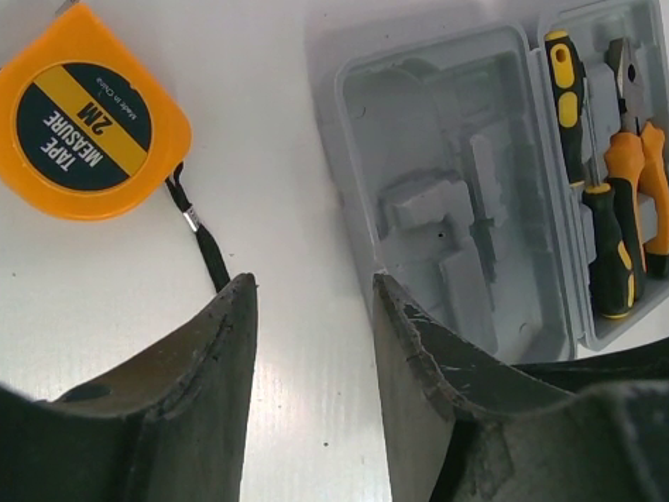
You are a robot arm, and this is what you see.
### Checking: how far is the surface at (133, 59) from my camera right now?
approximately 176 mm

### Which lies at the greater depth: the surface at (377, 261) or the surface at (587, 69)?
the surface at (587, 69)

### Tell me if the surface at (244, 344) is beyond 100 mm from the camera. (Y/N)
Y

